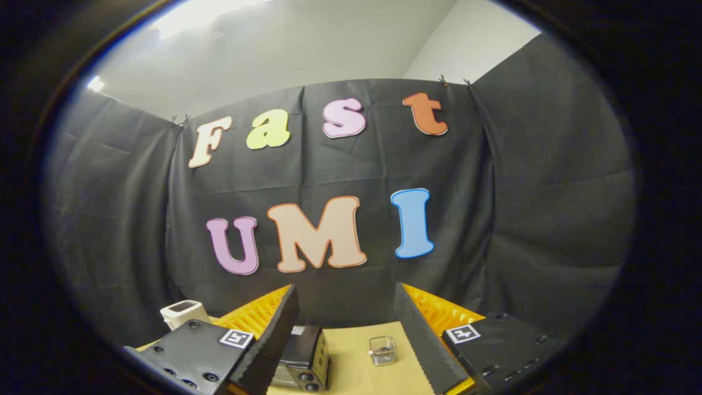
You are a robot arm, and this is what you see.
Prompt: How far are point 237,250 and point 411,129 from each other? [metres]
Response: 0.992 m

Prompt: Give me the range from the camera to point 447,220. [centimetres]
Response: 75.6 cm

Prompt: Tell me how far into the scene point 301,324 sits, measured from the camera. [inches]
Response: 28.1 in

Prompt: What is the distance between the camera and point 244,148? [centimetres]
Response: 84.6 cm

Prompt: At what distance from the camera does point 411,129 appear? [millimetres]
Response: 820 mm

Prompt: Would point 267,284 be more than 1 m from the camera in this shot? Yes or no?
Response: no

